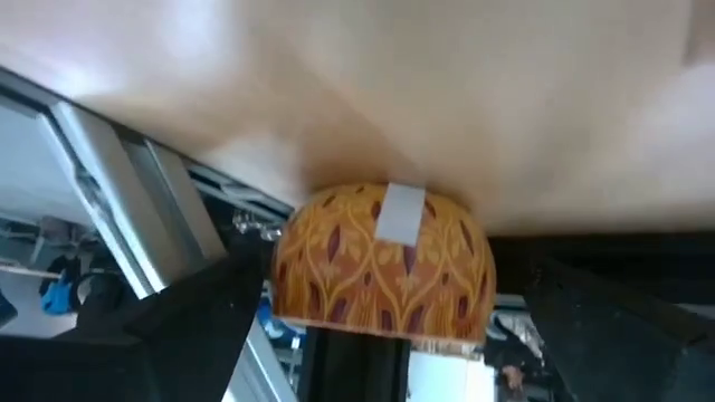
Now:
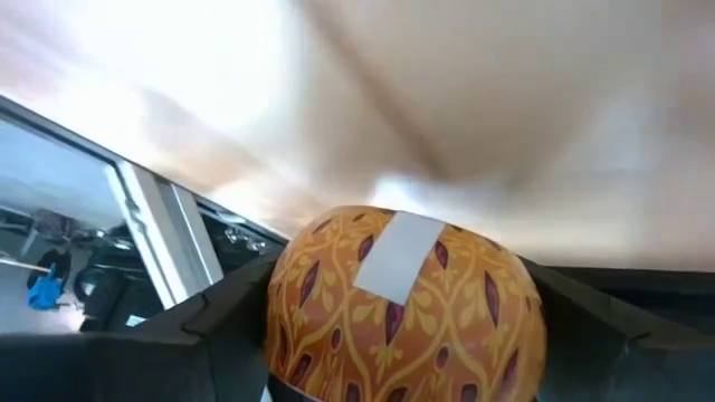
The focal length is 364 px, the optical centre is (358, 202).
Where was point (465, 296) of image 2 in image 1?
moved
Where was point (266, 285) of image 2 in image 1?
on the gripper
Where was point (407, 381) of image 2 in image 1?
moved
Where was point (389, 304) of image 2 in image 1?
moved
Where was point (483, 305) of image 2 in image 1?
moved
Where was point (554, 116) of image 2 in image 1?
out of view
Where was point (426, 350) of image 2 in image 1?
moved
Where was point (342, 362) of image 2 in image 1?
moved
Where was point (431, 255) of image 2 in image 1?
moved
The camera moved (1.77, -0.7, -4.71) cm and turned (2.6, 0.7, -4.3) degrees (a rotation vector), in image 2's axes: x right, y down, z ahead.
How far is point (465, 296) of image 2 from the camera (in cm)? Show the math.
Match in image 1: it moved, so can't triangulate
Depth ≈ 6.7 cm
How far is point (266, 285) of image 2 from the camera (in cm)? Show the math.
Match in image 1: it moves with the camera, so can't triangulate
Depth ≈ 8.3 cm
